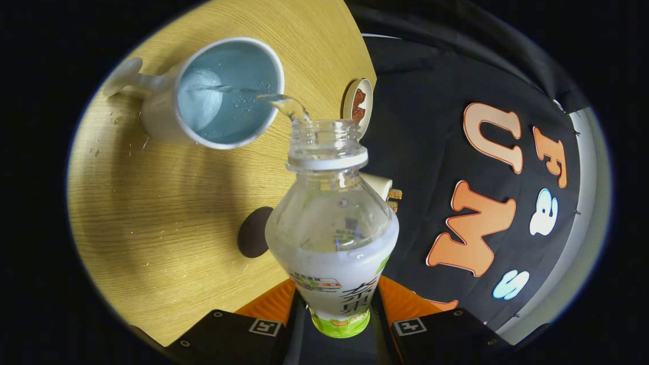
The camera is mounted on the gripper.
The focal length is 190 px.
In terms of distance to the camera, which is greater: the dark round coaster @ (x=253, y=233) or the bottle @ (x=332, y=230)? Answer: The dark round coaster is the more distant one.
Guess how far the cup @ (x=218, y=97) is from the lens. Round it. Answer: It's about 17 cm away.
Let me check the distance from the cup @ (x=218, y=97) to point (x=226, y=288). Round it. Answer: Best guess: 35 cm.
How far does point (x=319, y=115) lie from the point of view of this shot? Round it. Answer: Roughly 42 cm.
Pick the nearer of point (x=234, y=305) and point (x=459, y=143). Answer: That's point (x=234, y=305).
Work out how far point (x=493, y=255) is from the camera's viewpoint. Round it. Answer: That's 44 cm.
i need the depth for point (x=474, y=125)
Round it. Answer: Somewhere near 53 cm.
